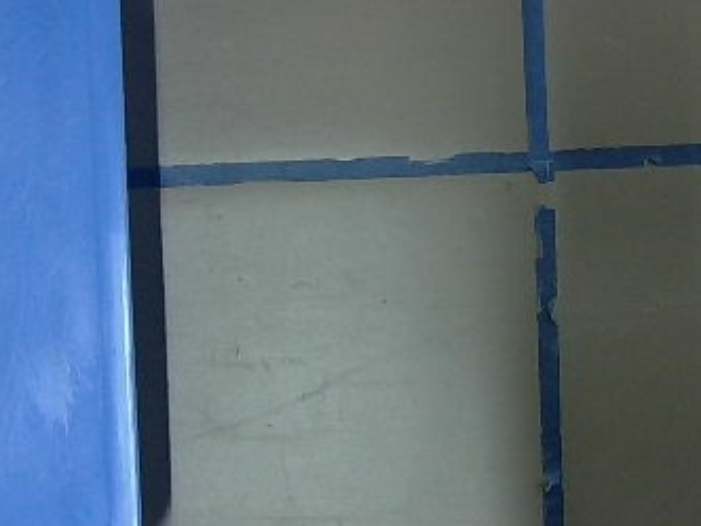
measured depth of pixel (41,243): 49.0 cm
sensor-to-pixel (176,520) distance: 50.1 cm
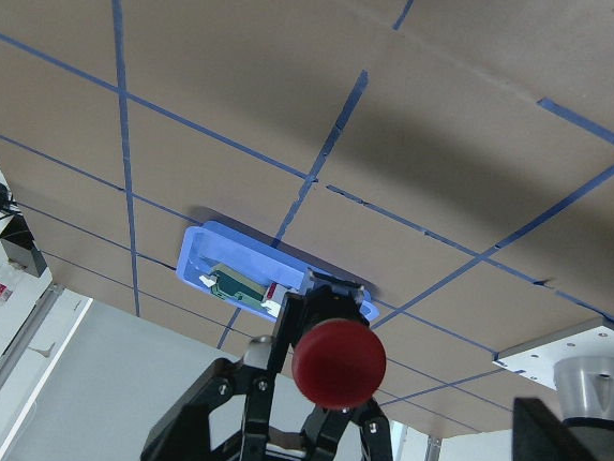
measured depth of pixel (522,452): 13.8 cm
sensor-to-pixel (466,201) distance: 54.3 cm
